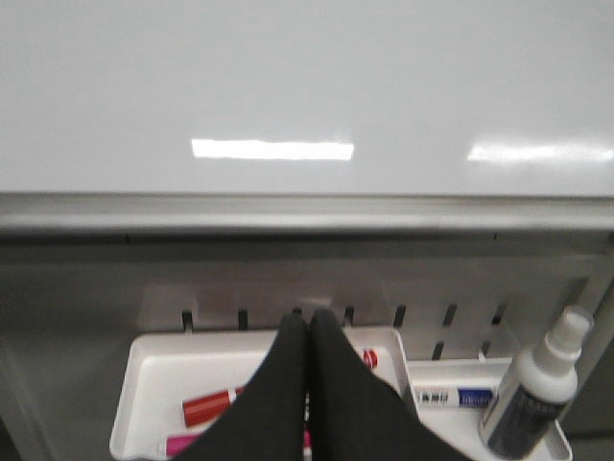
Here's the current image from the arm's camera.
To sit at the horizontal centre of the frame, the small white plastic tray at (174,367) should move right.
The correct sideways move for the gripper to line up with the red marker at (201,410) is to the left.
